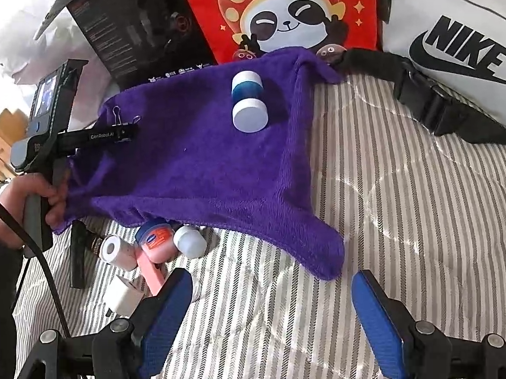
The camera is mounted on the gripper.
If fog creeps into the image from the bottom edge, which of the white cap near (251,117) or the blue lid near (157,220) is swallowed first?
The blue lid
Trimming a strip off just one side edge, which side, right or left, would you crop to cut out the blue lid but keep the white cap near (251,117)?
Left
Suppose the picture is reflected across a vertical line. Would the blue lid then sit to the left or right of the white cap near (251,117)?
Right
